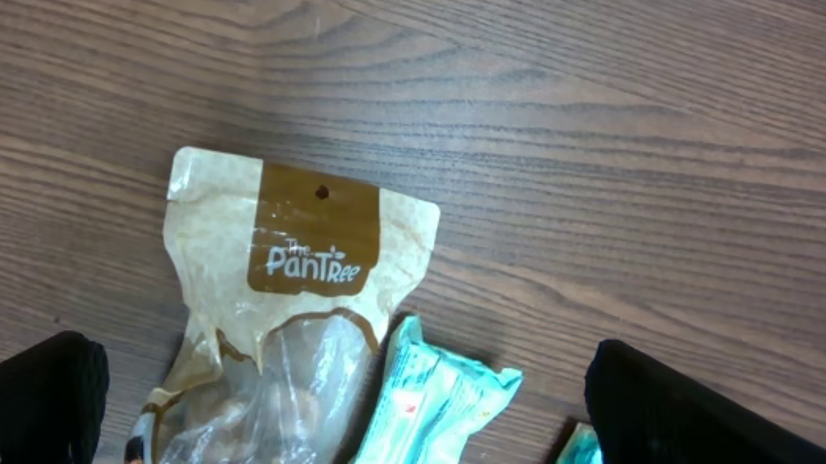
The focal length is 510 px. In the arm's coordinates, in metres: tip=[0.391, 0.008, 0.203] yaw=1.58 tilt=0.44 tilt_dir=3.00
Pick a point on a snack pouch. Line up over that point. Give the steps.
Snack pouch: pixel (299, 244)
Where the gripper would land: (315, 244)
Offset right in the image ≈ -0.008 m
Offset up in the image ≈ 0.000 m
Image right, in the arm's axes = (cos(yaw), sin(yaw)) = (cos(1.58), sin(1.58)) = (-0.009, 1.000)
Image up, in the arm's axes = (-sin(yaw), cos(yaw)) = (-1.000, -0.009)
Move = offset right × image right + offset up × image up = -0.008 × (-0.009, 1.000) + 0.000 × (-1.000, -0.009) = (0.000, -0.008) m
New position = tip + move = (0.391, 0.008) + (0.000, -0.008) = (0.391, 0.000) m
Length of the move = √(0.000² + (-0.008)²) = 0.008 m
Lined up to begin with (within 0.02 m)? 0.008 < 0.02, so yes
